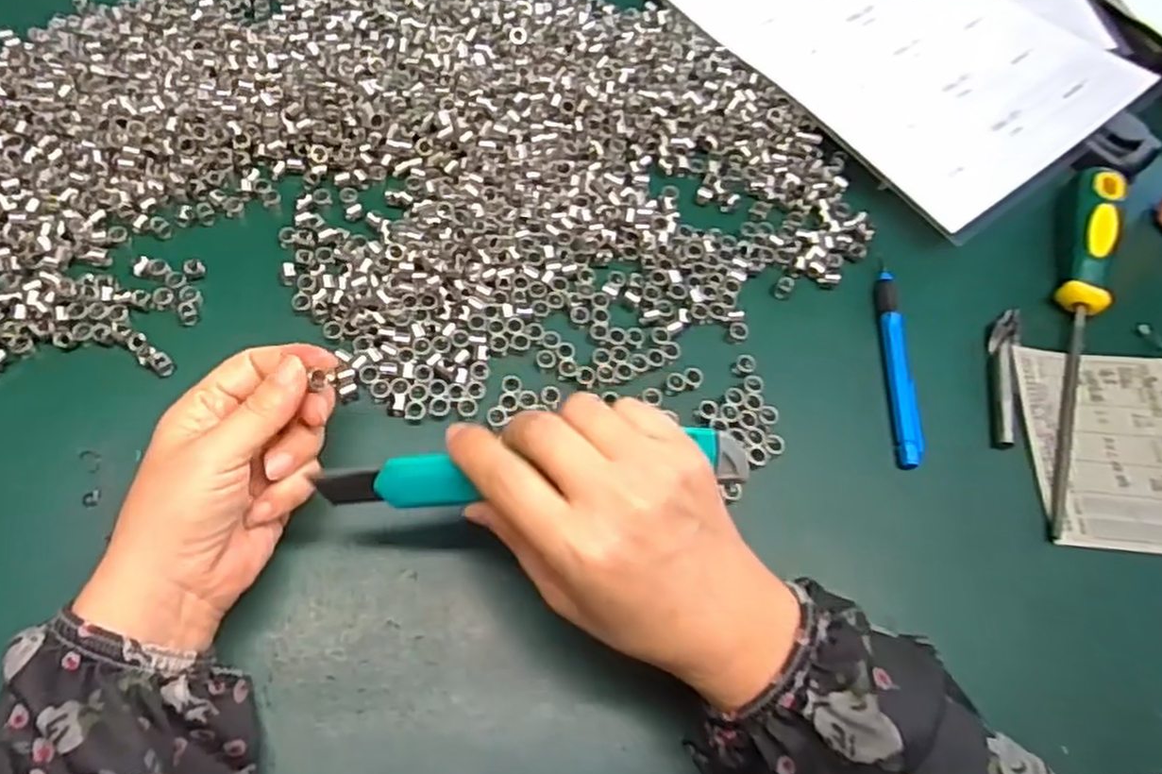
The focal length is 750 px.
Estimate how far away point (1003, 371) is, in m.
0.409
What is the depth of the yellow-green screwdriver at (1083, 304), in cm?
41.4
